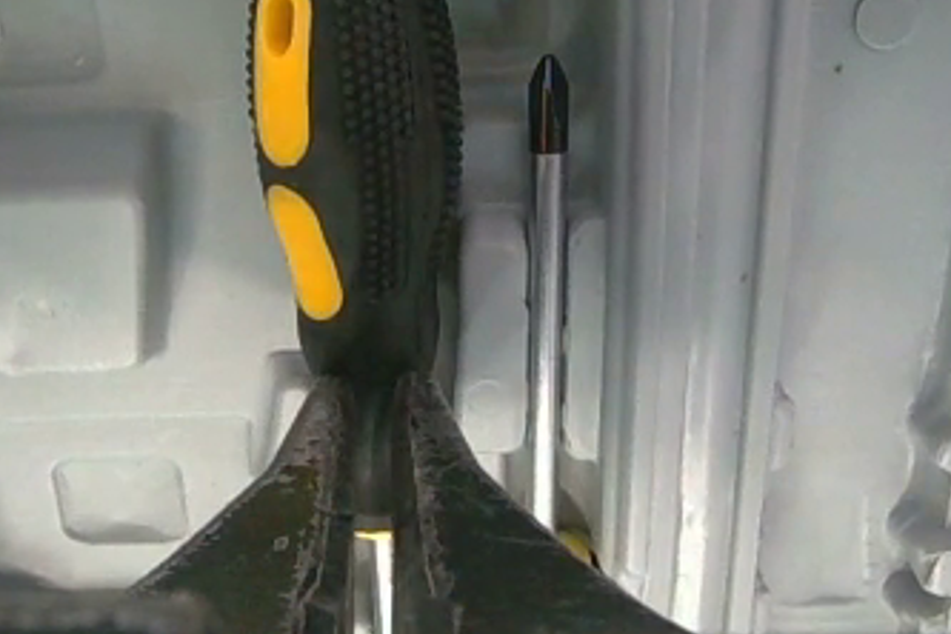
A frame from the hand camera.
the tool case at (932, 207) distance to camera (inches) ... 5.3
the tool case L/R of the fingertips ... right
